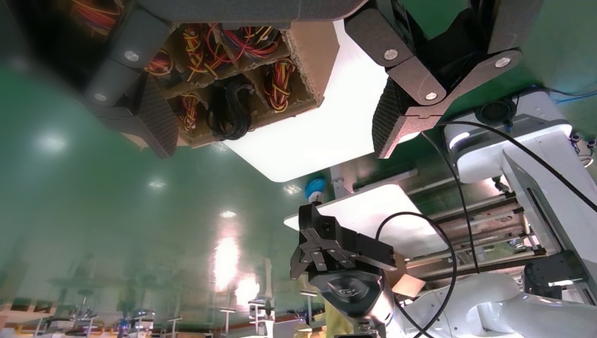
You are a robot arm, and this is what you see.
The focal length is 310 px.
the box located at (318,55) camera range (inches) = 18.4
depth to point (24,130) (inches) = 69.4
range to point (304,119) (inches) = 35.4
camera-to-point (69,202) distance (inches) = 97.1
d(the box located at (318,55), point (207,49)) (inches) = 6.4
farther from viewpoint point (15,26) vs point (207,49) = point (207,49)
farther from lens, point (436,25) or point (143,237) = point (143,237)
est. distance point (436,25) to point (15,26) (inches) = 61.2
